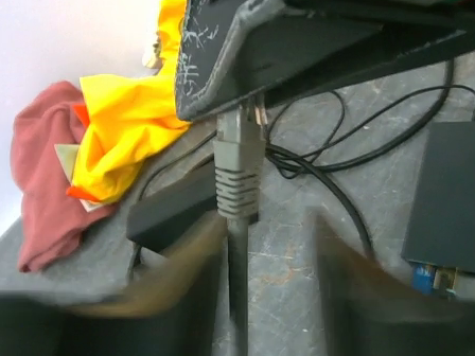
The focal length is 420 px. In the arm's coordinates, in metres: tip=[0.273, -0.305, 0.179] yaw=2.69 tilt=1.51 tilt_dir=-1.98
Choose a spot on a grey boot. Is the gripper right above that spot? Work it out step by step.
Grey boot: pixel (235, 166)
Going straight down, the gripper lands at: (409, 324)
Offset right in the image ≈ 0.014 m, ignoring height (the point only appears left of the landing spot because of the viewpoint)
Offset up in the image ≈ -0.006 m, ignoring height (the point only appears above the landing spot because of the viewpoint)
Image right, in the arm's axes = (cos(yaw), sin(yaw)) = (cos(2.69), sin(2.69)) = (-0.900, 0.436)
Image up, in the arm's axes = (-sin(yaw), cos(yaw)) = (-0.436, -0.900)
Move = offset right × image right + offset up × image up = 0.014 × (-0.900, 0.436) + (-0.006) × (-0.436, -0.900) = (-0.010, 0.012) m
New position = tip + move = (0.273, -0.305) + (-0.010, 0.012) = (0.263, -0.293) m
Distance to move = √((-0.010)² + 0.012²) = 0.016 m
Lined up (within 0.02 m)? 0.016 < 0.02, so yes
